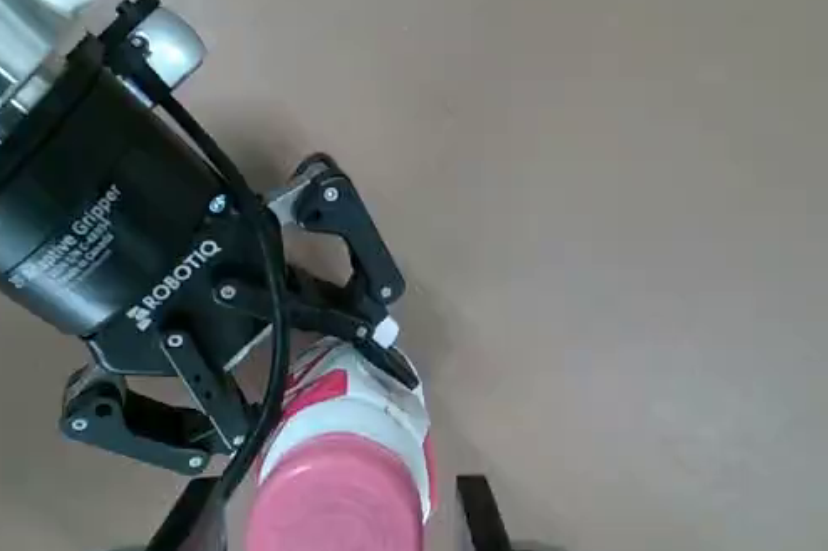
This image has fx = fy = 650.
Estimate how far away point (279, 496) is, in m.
0.148
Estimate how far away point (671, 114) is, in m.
0.336
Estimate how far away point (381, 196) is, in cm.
33.9
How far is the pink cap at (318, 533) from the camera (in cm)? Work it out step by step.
Physical span: about 3.9 cm
Opposite edges: (248, 533), (421, 533)
Apparent span = 421 - 248 = 173 px
Depth = focal length * physical span / apparent span = 650 * 3.9 / 173 = 14.7 cm
